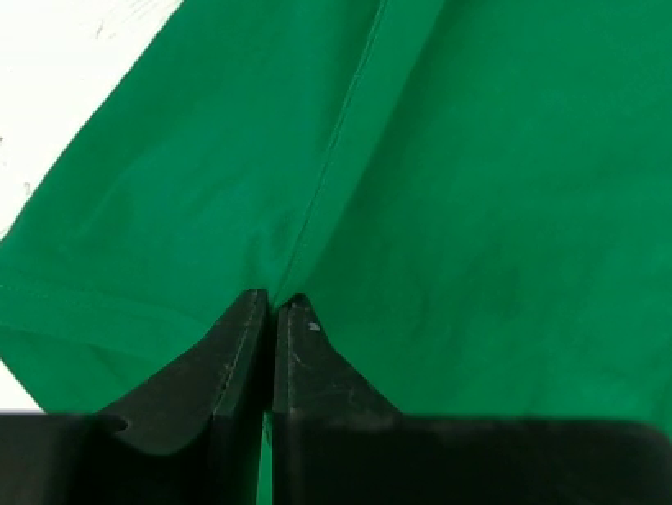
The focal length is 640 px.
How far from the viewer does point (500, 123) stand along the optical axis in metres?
0.275

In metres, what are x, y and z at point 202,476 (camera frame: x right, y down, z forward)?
(-0.011, 0.019, 0.053)

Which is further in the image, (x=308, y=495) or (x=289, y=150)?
(x=289, y=150)

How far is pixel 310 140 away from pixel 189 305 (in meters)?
0.084

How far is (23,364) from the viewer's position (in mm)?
255

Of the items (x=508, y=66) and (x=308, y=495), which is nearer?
(x=308, y=495)

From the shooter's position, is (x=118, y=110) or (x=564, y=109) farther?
(x=564, y=109)

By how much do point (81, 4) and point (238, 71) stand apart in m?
0.068

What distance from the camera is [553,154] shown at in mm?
279

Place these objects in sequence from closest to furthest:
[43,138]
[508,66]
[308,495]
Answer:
[308,495]
[43,138]
[508,66]

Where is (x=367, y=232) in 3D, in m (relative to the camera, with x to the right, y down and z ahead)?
(0.013, -0.009, 0.273)

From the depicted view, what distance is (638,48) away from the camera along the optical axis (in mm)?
278

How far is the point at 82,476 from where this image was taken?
0.034m

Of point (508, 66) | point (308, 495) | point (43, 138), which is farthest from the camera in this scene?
point (508, 66)

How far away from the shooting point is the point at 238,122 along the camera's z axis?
0.840 feet

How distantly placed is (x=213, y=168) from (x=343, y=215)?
57mm

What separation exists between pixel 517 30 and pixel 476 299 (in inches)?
4.54

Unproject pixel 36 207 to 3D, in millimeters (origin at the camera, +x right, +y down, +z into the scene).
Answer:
(-120, -18, 248)

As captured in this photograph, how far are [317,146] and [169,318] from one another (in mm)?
93

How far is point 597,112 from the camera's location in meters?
0.278

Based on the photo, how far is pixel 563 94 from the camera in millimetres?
276

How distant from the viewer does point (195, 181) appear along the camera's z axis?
25.5cm

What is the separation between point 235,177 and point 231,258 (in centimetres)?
3.3
